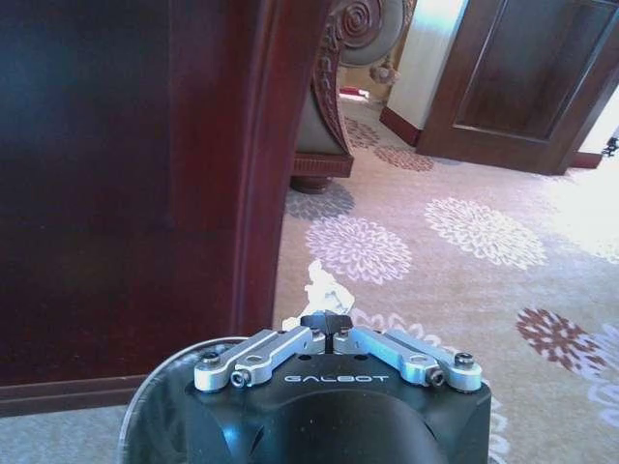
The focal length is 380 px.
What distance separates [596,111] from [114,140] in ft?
7.420

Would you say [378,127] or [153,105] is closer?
[153,105]

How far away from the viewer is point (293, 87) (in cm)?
43.7

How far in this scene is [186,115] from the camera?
457 mm

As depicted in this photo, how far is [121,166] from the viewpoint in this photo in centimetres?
48.7

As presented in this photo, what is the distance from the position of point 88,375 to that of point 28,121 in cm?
37.7

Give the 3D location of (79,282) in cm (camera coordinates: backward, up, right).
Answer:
(-53.6, -6.9, -32.3)

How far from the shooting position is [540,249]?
1329 mm

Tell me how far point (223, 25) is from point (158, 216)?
0.862 ft

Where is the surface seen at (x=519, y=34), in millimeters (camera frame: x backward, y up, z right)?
(-1649, 883, 942)

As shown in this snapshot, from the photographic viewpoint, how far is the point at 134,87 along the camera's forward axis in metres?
0.446

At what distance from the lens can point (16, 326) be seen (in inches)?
20.88

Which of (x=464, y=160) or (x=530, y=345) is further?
(x=464, y=160)

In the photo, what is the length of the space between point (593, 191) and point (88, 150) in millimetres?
2334

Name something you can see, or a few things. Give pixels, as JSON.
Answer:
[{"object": "crumpled white paper wad", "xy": [324, 284]}]

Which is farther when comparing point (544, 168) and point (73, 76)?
point (544, 168)

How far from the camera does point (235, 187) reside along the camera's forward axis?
1.653ft

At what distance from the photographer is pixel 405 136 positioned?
2.071 metres
